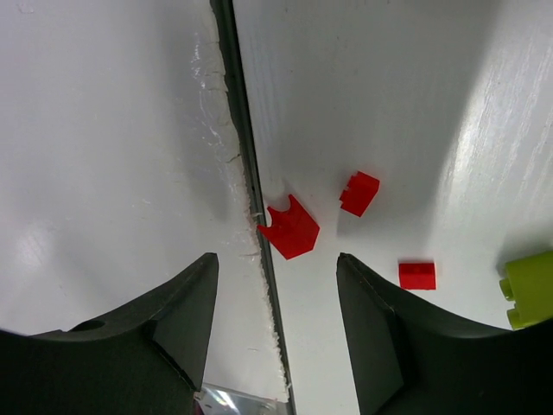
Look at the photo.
### Which is farther from the robot gripper's fingertips: the lime-green studded brick at (529, 290), or the flat red rectangular brick at (416, 275)?
the lime-green studded brick

### Left or right in the image: which way should the red studded block at (360, 193) be moved to line up with the gripper?
left

### To be placed on the red studded block at (360, 193), does the flat red rectangular brick at (416, 275) have to go down or up in the frame?
up

### Does 30 mm of forward motion overshoot the red studded block at (360, 193), in terms of where the gripper's fingertips end up?
yes

